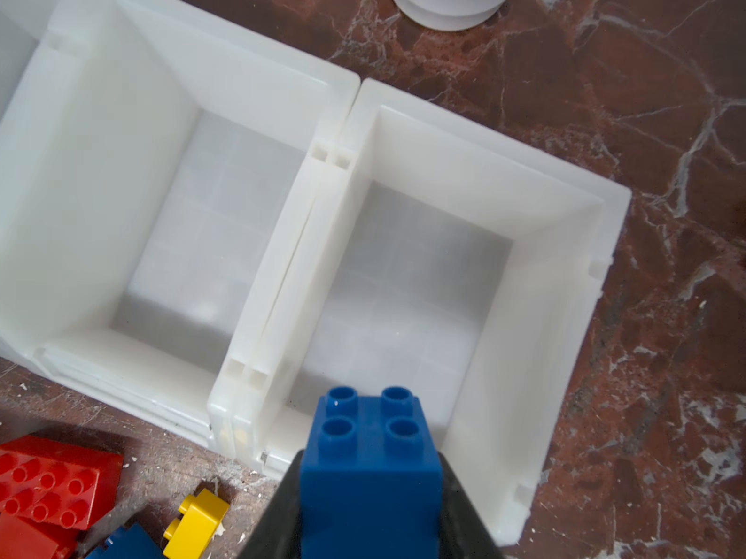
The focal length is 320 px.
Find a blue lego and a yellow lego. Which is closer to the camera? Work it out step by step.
Blue lego: pixel (369, 470), depth ~ 6.9 cm
Yellow lego: pixel (190, 532), depth ~ 18.3 cm
Compare the depths: 6.9 < 18.3
Closer: blue lego
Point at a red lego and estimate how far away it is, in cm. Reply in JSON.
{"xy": [50, 482], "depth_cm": 18.1}
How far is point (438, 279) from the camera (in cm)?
20.3
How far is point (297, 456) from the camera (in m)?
0.09
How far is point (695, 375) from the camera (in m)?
0.20
